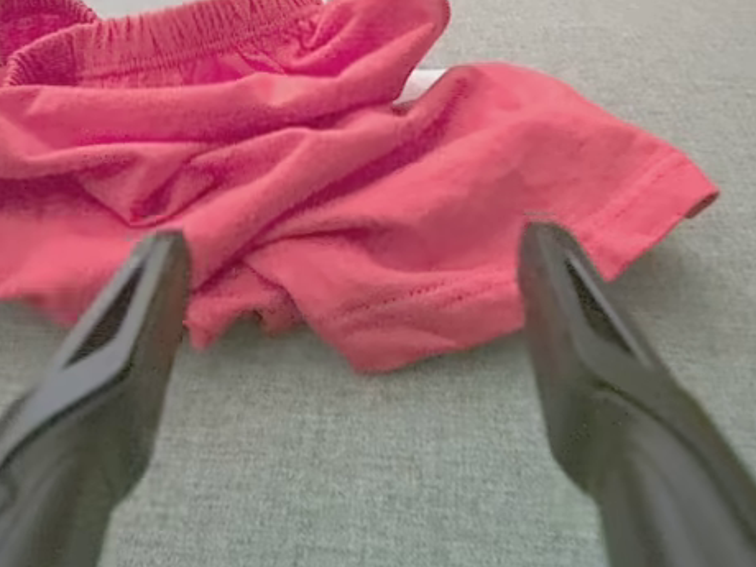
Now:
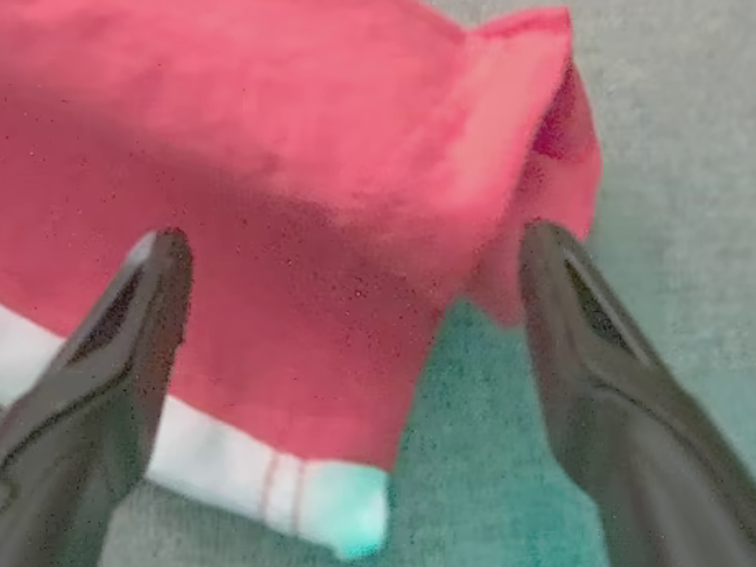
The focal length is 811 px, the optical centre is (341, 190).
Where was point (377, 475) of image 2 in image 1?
out of view
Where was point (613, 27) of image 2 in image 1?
out of view
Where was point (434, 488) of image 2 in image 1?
out of view
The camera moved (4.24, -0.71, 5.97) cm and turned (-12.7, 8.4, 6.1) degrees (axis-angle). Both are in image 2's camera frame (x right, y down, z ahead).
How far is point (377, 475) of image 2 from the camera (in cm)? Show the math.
In image 1: out of view, so can't triangulate
Estimated depth: about 12.2 cm
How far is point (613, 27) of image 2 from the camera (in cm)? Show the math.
In image 1: out of view, so can't triangulate
Estimated depth: about 18.6 cm
